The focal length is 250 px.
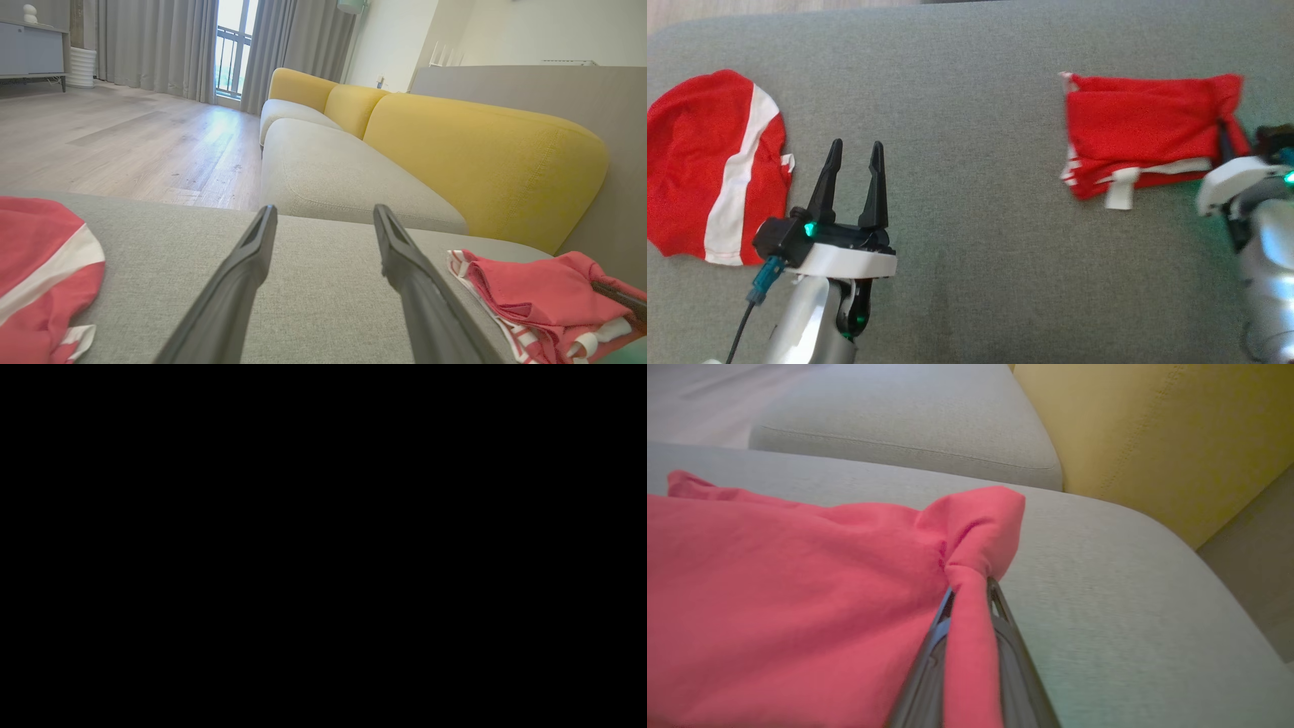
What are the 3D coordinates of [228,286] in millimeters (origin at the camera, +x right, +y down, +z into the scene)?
(-26, 25, 67)

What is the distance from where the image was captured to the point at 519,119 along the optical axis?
0.705m

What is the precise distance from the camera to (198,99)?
317.7cm

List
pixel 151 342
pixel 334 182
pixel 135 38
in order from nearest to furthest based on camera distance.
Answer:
pixel 151 342, pixel 334 182, pixel 135 38

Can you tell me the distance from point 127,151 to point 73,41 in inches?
77.71

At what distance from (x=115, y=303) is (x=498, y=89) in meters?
1.438

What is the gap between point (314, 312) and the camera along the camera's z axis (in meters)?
0.218

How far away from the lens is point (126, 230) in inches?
10.23

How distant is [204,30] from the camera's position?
9.498 feet

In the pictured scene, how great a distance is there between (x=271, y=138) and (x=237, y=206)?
1.144 feet

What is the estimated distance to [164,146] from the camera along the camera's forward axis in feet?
4.887

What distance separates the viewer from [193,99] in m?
3.171

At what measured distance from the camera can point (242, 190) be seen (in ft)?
4.097

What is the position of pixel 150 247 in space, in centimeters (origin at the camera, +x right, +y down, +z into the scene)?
(-17.3, 5.4, 24.2)

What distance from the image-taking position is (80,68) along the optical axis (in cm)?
217.0

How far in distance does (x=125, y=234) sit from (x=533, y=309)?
41.4cm

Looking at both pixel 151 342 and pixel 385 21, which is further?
pixel 385 21

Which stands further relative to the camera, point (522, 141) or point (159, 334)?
point (522, 141)

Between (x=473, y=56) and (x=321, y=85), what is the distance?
1.438m

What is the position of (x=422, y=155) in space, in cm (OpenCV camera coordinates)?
(41.2, -16.0, 102.9)

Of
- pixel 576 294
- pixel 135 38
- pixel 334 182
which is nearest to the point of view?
pixel 576 294

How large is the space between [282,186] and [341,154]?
1.095 ft

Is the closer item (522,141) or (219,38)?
(522,141)
